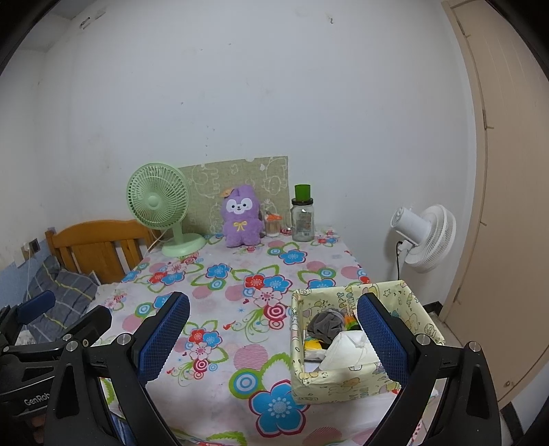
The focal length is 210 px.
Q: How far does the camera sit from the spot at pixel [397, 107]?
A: 64.6 cm
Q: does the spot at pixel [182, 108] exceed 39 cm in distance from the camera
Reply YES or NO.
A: YES
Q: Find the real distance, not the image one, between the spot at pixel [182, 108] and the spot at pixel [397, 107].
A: 86.3 cm
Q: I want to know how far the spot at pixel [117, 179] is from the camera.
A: 72.4 cm
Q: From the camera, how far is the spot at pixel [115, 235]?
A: 78.7 cm
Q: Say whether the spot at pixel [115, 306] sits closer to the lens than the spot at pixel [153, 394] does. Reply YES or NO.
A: NO
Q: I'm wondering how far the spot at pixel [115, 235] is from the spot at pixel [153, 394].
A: 82.4 cm
